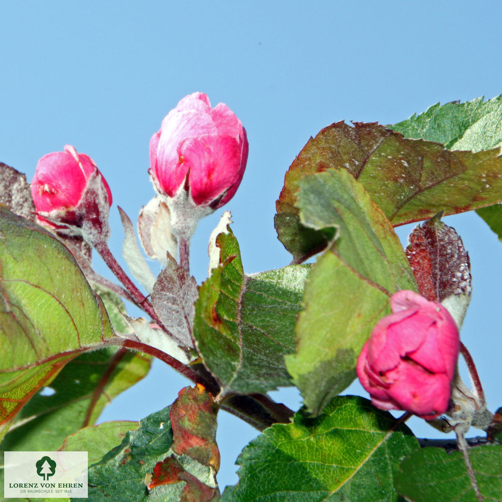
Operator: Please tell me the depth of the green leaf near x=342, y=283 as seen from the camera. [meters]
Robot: 0.141 meters
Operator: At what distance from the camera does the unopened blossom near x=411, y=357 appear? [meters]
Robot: 0.141 meters
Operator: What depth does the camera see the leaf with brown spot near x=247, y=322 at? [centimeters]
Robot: 17.1 centimeters
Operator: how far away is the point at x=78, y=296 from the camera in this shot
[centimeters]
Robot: 18.0 centimeters
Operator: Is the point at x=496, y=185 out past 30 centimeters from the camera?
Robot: No
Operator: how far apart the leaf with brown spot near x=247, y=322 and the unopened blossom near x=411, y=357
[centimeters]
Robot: 4.1 centimeters
